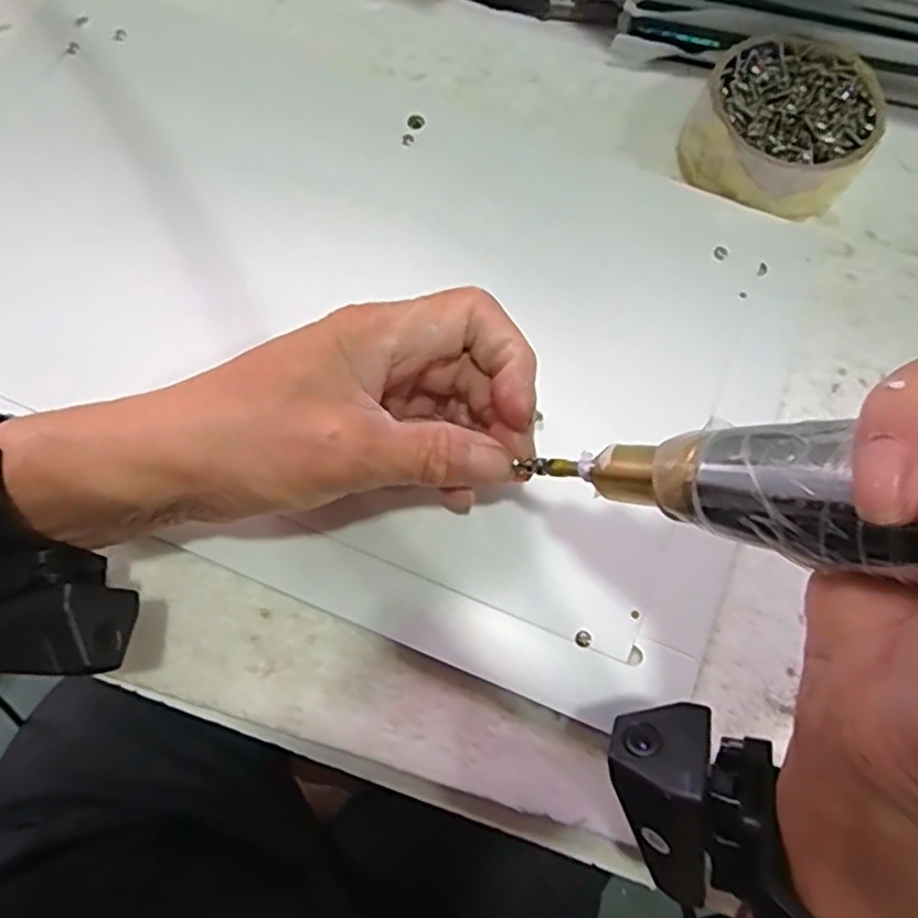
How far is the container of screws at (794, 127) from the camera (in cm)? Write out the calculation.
Edge pixels: (681, 129), (884, 129)
Actual size ≈ 10.1 cm
Apparent size = 884 - 681 = 203 px
Focal length ≈ 690 px
Distance from the camera = focal length * actual size / apparent size = 690 * 10.1 / 203 = 34.3 cm
